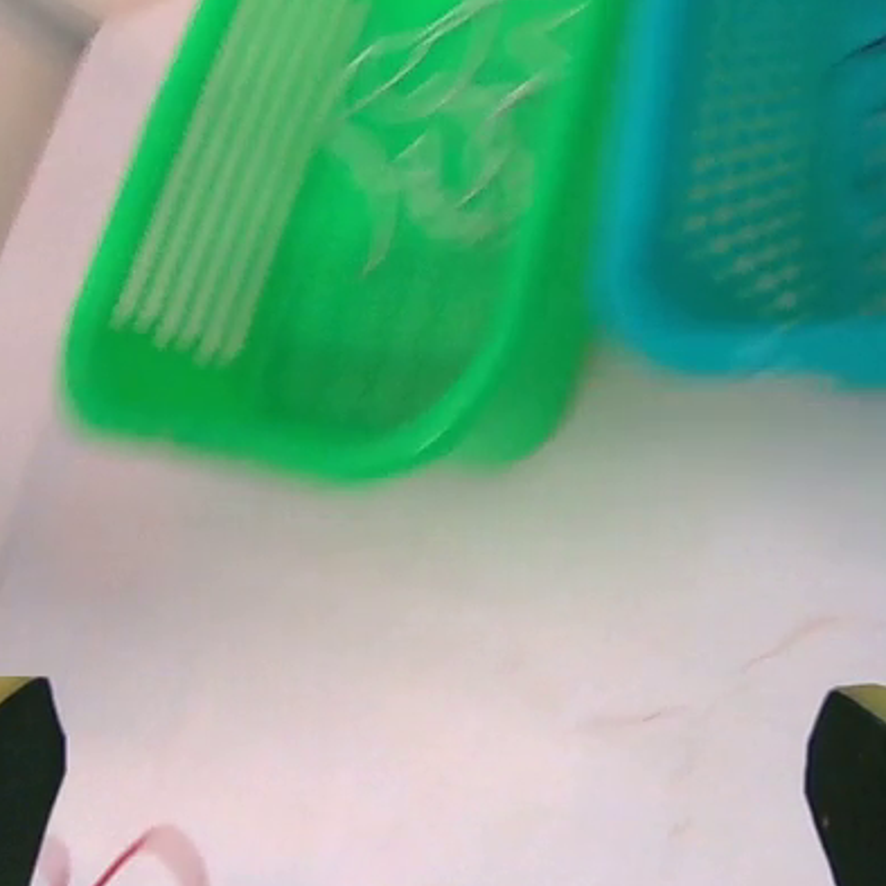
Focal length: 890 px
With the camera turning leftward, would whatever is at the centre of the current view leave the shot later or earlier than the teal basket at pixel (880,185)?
Later
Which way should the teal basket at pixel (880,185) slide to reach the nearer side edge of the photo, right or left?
Right
